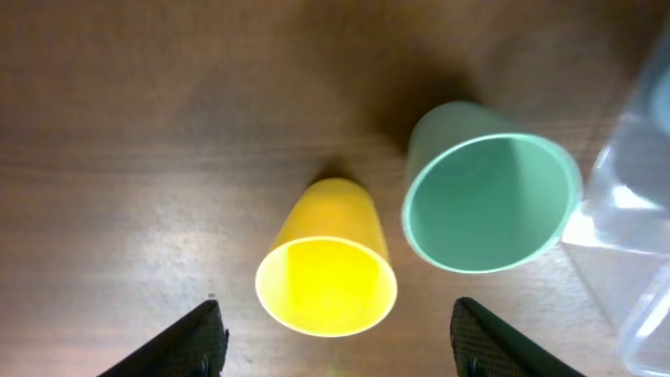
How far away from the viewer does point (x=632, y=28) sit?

19 centimetres.

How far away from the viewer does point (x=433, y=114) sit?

21 centimetres.

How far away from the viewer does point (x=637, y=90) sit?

21 centimetres.

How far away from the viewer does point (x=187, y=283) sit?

33 centimetres.

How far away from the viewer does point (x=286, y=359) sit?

37 centimetres.

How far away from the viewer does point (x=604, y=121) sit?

22 centimetres.

